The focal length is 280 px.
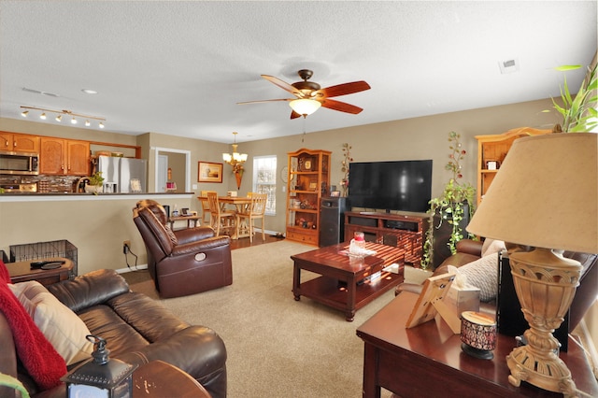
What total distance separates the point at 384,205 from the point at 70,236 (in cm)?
459

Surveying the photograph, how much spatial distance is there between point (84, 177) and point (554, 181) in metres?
7.87

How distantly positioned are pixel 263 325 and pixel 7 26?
10.5ft

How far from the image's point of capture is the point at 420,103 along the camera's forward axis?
3.93m

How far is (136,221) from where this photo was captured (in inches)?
112

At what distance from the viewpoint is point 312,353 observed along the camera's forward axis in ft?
6.73

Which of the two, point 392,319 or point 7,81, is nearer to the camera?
point 392,319

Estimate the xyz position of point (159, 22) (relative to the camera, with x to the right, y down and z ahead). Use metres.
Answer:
(-1.08, -1.36, 2.13)

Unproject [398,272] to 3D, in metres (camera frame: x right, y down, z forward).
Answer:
(1.27, 0.93, 3.51)

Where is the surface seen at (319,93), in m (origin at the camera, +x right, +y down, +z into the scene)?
(0.20, -1.07, 2.80)

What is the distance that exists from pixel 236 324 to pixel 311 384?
97cm

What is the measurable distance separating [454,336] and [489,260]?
2.05 ft

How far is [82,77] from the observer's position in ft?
10.5

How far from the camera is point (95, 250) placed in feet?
11.8

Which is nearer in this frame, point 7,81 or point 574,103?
point 574,103

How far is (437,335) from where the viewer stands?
1058 mm

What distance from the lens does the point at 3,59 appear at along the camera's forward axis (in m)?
2.73

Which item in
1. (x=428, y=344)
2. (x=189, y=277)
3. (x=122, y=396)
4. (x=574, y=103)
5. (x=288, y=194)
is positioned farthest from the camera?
(x=288, y=194)

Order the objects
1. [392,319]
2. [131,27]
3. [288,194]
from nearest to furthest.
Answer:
[392,319], [131,27], [288,194]

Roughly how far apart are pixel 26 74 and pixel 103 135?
12.1ft

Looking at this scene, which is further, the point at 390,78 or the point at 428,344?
the point at 390,78

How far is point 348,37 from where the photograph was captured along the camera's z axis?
7.43 ft

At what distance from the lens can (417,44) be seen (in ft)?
7.70
